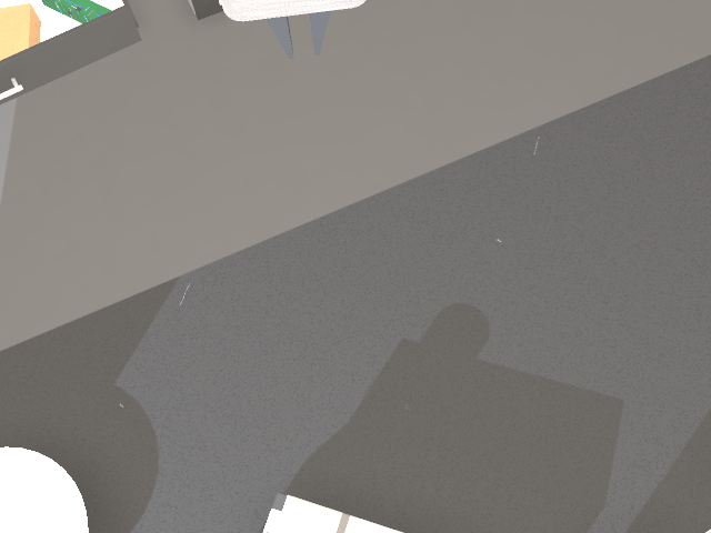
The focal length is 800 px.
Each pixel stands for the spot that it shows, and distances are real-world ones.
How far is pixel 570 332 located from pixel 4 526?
410 mm

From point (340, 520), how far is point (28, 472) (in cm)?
22.3

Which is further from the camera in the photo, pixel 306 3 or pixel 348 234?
pixel 348 234

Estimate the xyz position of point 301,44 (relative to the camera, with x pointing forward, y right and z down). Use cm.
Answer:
(192.5, -13.0, -53.5)

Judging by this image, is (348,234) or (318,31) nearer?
(318,31)

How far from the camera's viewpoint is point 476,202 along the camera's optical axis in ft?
2.062

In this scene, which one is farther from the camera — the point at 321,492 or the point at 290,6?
the point at 321,492

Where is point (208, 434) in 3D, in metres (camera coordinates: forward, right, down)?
(0.556, -0.103, 0.117)

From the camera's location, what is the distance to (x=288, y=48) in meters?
0.550

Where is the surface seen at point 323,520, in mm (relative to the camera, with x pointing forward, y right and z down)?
(463, -18, 147)

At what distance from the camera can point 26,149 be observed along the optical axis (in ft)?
6.010

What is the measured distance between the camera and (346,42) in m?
1.920

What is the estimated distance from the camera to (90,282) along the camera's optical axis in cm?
166.4

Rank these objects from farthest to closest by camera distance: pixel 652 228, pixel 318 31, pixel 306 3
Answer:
pixel 652 228
pixel 318 31
pixel 306 3

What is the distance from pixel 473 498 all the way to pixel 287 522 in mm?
133

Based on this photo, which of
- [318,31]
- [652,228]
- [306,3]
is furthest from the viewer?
[652,228]

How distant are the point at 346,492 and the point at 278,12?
309mm

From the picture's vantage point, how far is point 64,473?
1.697 feet

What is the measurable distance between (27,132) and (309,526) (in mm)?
1641

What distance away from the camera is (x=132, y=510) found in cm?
53.6

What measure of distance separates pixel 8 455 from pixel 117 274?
3.855ft

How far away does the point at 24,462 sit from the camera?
0.532m

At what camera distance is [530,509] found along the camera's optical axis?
0.521 meters
